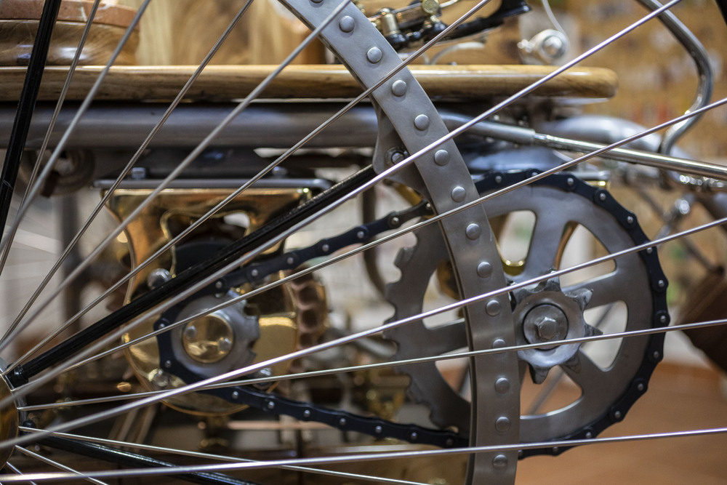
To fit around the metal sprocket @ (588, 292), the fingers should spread 0.173 metres.
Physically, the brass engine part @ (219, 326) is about 0.142 metres in length.
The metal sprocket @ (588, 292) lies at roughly 0.548 metres from the camera.
